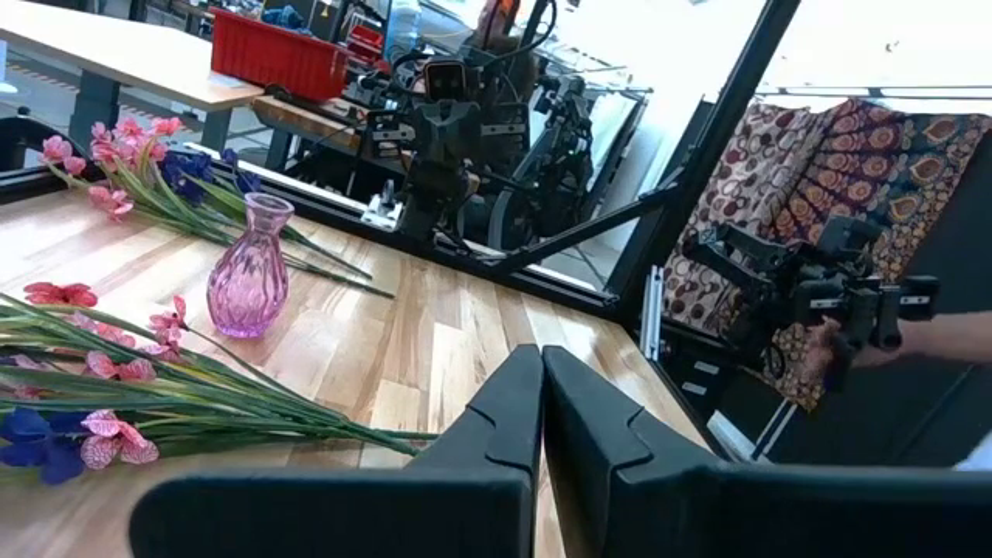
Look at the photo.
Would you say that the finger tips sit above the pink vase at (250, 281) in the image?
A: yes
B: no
B
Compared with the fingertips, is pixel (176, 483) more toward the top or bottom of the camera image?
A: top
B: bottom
B
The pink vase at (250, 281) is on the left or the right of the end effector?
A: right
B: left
B
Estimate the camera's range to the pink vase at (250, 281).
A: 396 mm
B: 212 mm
A
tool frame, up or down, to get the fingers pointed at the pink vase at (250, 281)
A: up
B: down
B
